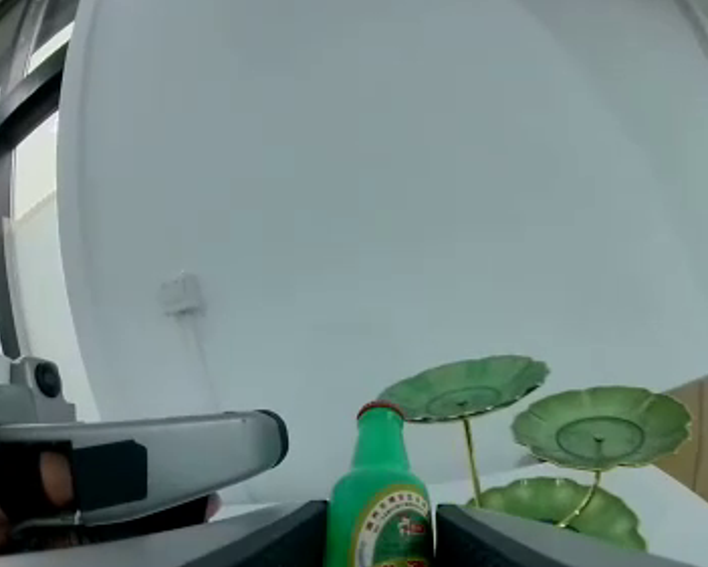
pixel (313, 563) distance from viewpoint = 6.9 centimeters
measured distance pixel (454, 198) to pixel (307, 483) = 76.1 centimeters
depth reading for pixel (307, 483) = 64.2 centimeters
